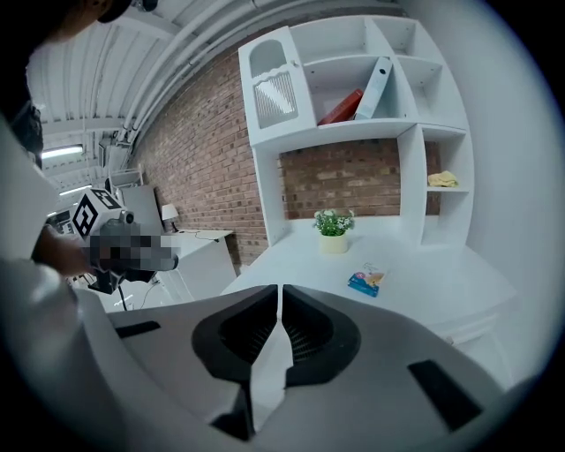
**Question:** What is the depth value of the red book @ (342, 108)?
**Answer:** 0.427 m

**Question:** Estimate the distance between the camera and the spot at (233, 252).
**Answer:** 1.300 m

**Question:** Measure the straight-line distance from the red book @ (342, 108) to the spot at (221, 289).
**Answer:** 1.446 m

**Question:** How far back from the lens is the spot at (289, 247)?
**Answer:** 0.661 m

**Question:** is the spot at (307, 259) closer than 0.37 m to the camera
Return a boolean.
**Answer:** False

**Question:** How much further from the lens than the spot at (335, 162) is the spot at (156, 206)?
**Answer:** 0.979 m

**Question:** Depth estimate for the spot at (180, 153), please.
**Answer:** 1.230 m

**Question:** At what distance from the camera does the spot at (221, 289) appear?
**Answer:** 1.027 m

